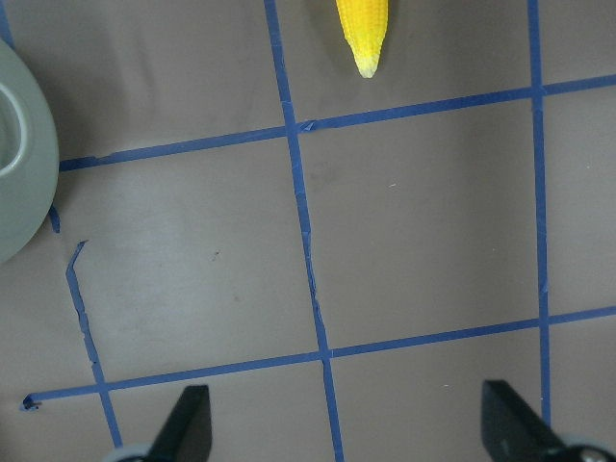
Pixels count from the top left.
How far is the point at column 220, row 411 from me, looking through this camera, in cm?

approx. 49.8 centimetres

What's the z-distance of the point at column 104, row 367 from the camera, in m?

approx. 0.482 metres

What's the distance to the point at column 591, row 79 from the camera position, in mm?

approx. 426 millimetres

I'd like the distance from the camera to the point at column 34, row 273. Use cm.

approx. 45.6 centimetres

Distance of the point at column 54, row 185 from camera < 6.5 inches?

no

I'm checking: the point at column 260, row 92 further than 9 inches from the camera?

yes

